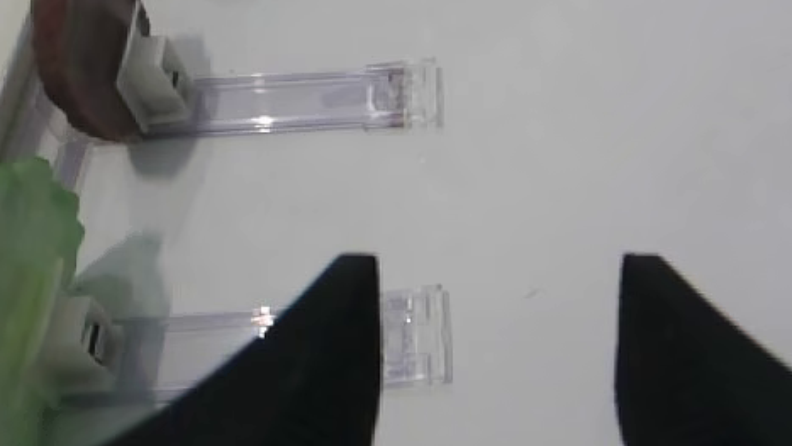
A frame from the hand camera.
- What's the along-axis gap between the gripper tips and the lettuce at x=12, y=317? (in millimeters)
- 131 mm
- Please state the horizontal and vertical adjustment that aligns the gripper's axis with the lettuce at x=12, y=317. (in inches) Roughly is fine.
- left by 6 in and down by 4 in
